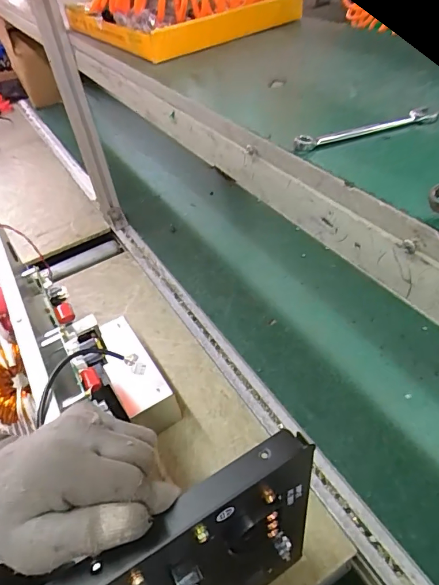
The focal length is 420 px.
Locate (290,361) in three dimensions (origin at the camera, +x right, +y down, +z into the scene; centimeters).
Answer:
(11.5, 11.3, 69.2)

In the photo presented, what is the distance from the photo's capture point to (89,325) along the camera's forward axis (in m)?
0.50

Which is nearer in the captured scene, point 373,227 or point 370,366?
point 373,227

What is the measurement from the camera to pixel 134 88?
60.1 cm

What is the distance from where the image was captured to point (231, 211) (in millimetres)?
1089

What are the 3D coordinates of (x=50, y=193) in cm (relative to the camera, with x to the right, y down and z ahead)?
(-48.7, -28.6, 120.0)

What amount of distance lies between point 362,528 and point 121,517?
1.288ft

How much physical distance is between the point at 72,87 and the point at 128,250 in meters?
0.35

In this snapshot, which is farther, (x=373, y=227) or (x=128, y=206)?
(x=128, y=206)

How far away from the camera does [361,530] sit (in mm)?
510

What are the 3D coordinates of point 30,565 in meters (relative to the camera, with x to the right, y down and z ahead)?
(-0.102, 0.147, 0.224)

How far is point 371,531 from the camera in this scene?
19.90 inches

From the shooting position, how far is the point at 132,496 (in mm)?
240

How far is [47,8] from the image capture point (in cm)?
71.1

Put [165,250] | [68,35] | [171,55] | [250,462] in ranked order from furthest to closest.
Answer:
1. [165,250]
2. [68,35]
3. [171,55]
4. [250,462]

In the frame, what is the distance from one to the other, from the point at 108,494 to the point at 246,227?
2.801ft

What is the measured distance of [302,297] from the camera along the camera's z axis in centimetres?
79.7

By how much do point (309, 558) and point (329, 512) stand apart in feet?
0.19

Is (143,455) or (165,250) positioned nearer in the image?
(143,455)

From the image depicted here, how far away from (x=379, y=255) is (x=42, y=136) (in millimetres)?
1559

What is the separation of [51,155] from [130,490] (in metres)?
1.38

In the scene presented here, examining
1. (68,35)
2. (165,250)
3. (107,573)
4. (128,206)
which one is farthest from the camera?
(128,206)

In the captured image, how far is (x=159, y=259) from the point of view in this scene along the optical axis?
3.045 ft
